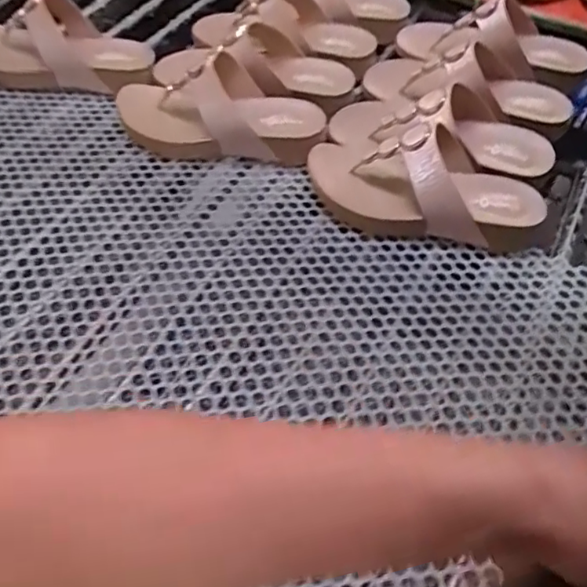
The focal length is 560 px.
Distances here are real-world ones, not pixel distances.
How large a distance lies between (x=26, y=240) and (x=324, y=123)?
0.322 meters

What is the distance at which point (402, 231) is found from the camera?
550mm

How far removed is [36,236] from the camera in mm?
544

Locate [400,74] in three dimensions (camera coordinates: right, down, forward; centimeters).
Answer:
(12.9, -26.3, 67.0)

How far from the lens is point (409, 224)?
54.4cm

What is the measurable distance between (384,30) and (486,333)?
0.465m

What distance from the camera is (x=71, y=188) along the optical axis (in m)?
0.579

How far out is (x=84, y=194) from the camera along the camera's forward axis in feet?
1.890

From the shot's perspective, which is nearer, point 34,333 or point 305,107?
point 34,333

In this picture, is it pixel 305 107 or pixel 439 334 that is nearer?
pixel 439 334

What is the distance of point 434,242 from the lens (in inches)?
21.89

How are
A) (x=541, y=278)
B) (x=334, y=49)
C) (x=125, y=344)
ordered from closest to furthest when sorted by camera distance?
(x=125, y=344), (x=541, y=278), (x=334, y=49)

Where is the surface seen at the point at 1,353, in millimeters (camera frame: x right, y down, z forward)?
(-246, 51, 471)

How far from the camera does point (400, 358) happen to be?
481mm

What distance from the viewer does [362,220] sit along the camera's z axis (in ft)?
1.840

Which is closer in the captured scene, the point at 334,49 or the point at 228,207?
the point at 228,207

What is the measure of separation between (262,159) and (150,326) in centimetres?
23.0

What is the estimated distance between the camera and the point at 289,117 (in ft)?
1.936

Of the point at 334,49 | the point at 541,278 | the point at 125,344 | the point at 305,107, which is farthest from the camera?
the point at 334,49

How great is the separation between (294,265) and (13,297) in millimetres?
256

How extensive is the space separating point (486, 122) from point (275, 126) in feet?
0.729

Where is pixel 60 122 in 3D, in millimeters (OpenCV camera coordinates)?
(-267, -196, 640)

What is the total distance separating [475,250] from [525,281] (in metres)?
0.055
